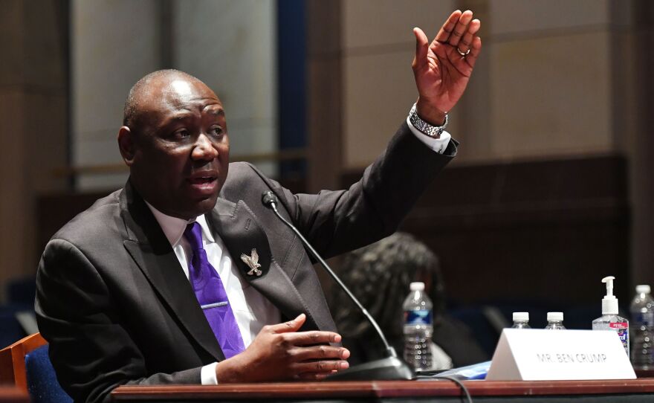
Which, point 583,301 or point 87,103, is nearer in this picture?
point 583,301

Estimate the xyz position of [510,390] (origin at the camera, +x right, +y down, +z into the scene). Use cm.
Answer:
(33, 34, 386)

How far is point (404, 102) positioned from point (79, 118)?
549 centimetres

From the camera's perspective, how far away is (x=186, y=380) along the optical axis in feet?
14.6

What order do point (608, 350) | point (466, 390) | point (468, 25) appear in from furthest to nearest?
1. point (468, 25)
2. point (608, 350)
3. point (466, 390)

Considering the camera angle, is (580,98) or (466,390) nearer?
(466,390)

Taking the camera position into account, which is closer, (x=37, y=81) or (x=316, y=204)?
(x=316, y=204)

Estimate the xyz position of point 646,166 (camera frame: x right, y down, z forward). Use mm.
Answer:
(2018, -218, 13461)

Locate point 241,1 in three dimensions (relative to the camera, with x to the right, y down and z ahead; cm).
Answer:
(-73, -172, 1834)

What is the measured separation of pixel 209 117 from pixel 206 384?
1108 mm

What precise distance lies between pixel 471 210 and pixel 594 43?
4.60ft

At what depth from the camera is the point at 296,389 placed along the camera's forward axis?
367 centimetres

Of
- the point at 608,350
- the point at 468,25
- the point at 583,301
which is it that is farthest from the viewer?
the point at 583,301

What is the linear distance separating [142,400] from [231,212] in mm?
1803

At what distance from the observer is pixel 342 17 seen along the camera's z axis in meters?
15.1

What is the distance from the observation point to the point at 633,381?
13.7ft

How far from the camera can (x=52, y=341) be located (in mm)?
4824

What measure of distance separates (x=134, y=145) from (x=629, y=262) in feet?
27.6

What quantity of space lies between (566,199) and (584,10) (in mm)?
1206

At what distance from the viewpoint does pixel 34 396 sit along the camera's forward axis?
17.9ft

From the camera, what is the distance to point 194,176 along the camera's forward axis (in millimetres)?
5156

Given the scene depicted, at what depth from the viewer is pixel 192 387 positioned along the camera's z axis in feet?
12.5

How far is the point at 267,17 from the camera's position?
712 inches
